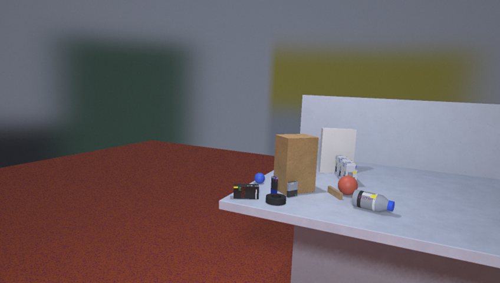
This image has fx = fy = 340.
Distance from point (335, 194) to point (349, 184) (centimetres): 5
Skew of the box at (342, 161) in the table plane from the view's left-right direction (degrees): 88
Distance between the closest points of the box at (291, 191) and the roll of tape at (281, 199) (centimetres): 3
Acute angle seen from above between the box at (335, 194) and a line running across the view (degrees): 76
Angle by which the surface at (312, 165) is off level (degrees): 90
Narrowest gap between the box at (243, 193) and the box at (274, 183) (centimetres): 4
